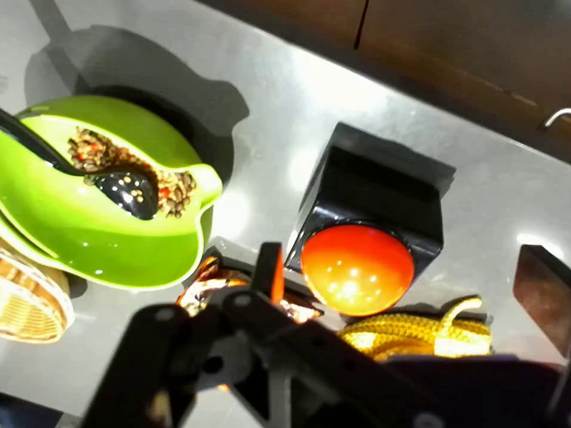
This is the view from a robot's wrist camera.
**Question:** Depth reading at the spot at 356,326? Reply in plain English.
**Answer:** The picture puts the spot at 356,326 at a depth of 506 mm.

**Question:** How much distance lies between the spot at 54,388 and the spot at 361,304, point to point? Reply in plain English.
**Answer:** Measured in 3D, the distance from the spot at 54,388 to the spot at 361,304 is 789 mm.

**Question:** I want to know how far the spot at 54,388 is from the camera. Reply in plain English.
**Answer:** Measured from the camera, the spot at 54,388 is 881 mm away.

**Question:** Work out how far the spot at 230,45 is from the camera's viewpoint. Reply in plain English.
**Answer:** The estimated depth of the spot at 230,45 from the camera is 341 mm.

